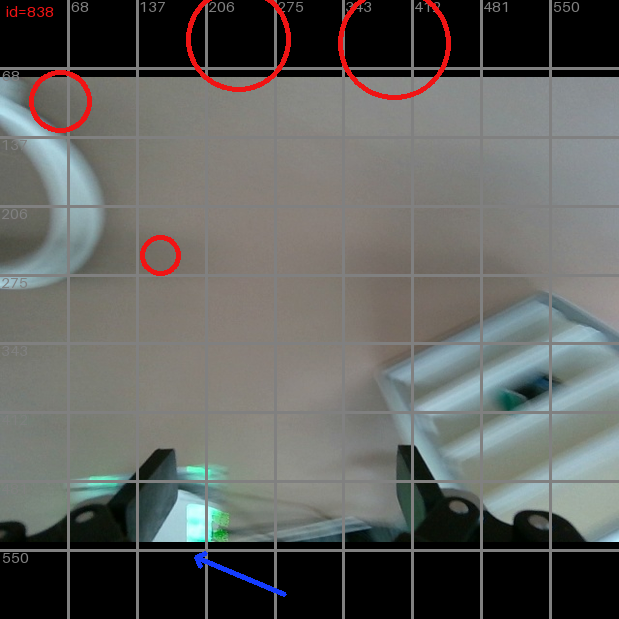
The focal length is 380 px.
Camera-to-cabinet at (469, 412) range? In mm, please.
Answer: 468 mm.
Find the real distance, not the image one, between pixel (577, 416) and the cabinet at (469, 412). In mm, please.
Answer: 112 mm.
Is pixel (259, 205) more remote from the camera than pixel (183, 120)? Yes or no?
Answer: Yes.
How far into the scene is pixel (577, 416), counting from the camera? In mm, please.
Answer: 415 mm.
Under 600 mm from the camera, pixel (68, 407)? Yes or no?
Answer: Yes.
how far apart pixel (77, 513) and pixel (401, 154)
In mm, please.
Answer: 387 mm.
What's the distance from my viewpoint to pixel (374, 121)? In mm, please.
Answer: 356 mm.
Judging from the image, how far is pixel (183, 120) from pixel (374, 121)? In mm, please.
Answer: 173 mm.
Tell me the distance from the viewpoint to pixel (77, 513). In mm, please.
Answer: 103 mm.
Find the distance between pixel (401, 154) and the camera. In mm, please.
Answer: 382 mm.
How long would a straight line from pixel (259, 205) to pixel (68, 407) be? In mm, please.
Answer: 337 mm.
